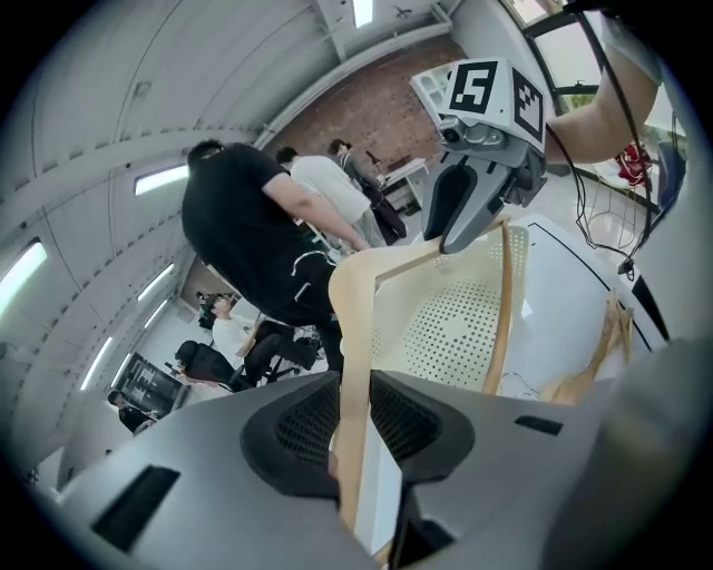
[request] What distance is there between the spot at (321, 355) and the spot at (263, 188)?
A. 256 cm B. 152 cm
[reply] B. 152 cm
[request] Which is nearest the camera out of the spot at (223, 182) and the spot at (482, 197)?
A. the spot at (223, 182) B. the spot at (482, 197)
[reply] B. the spot at (482, 197)
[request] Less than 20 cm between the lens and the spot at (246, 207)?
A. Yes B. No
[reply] B. No
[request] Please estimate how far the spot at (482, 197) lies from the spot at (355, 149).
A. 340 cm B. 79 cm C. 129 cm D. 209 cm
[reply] A. 340 cm
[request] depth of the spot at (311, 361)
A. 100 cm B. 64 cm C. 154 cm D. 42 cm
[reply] C. 154 cm
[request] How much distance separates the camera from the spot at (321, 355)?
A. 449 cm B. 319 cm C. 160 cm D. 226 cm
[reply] C. 160 cm
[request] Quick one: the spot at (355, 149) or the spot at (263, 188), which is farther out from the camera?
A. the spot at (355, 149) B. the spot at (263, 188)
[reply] A. the spot at (355, 149)
